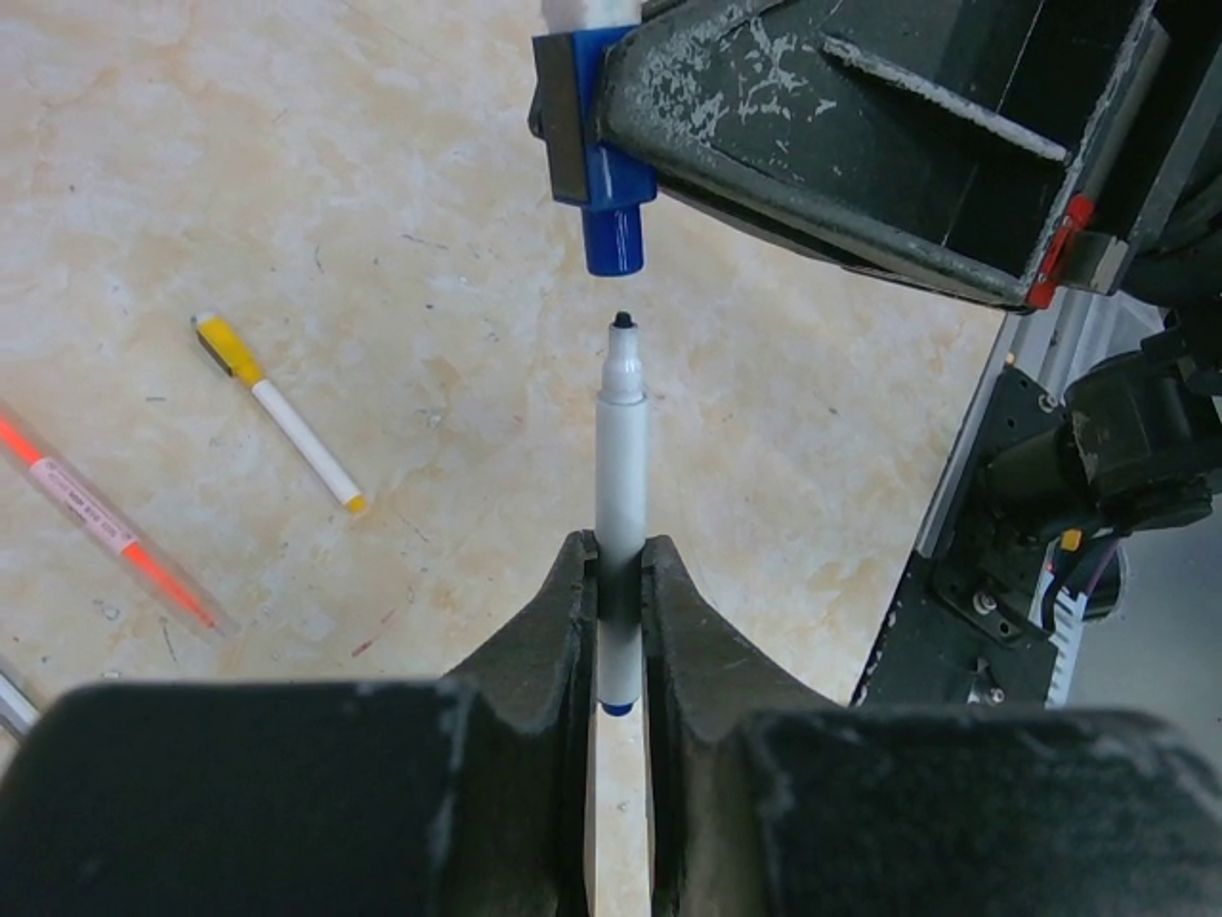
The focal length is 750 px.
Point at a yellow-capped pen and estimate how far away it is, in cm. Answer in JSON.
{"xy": [214, 333], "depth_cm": 32.8}
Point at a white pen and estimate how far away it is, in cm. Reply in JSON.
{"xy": [621, 409], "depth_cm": 12.2}
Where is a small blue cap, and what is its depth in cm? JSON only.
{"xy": [613, 230], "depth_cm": 10.7}
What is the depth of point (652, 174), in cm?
10.3
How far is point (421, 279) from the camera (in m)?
0.389
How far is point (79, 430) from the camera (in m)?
0.307
